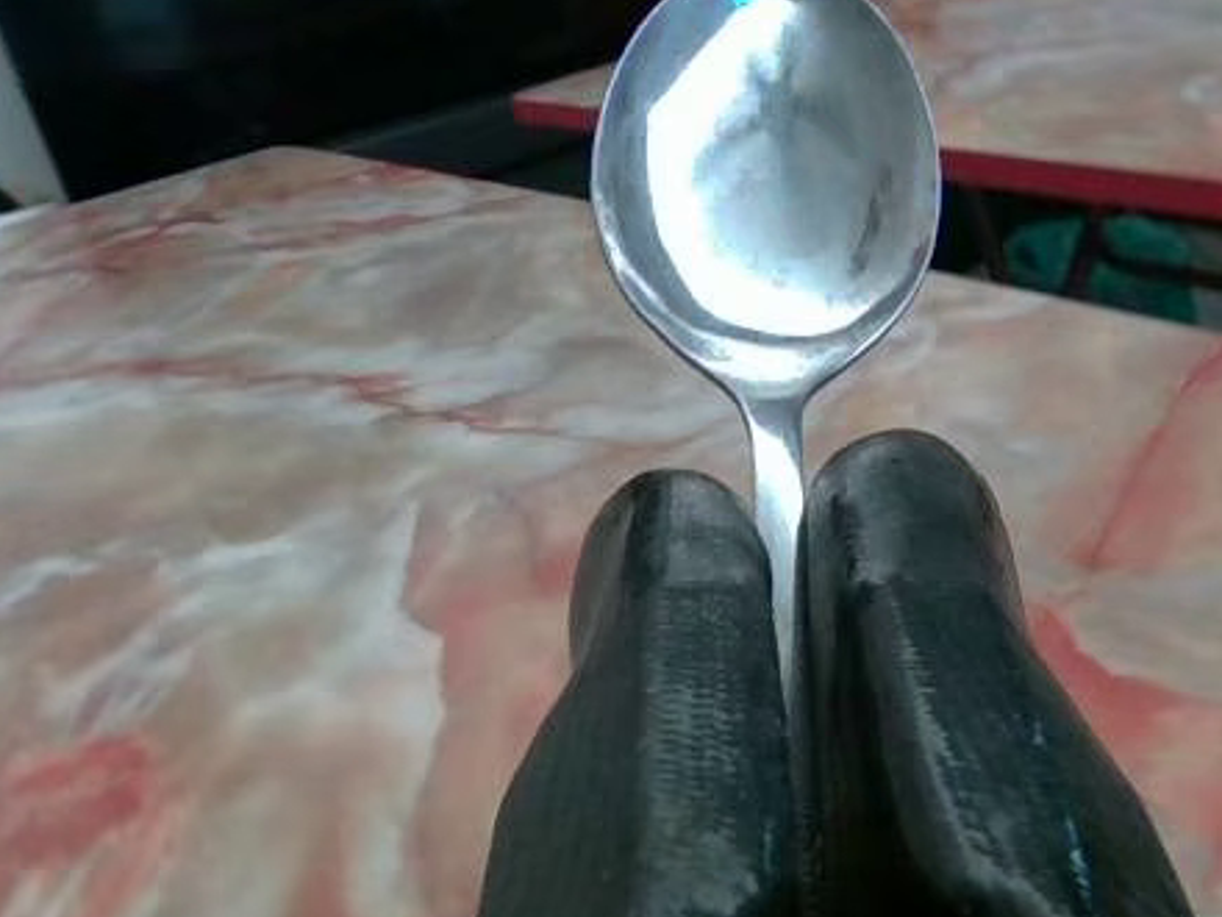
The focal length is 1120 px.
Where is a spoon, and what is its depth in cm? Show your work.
Position in the image: (767, 148)
Edges: (672, 348), (934, 232)
Apparent size = sqrt((934 - 672)^2 + (348 - 232)^2) = 287 px
Actual size ≈ 3.2 cm
Distance from the camera = focal length * actual size / apparent size = 1120 * 3.2 / 287 = 12.5 cm
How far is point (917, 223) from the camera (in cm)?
12.5
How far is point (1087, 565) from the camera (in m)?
0.263
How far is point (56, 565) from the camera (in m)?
0.330
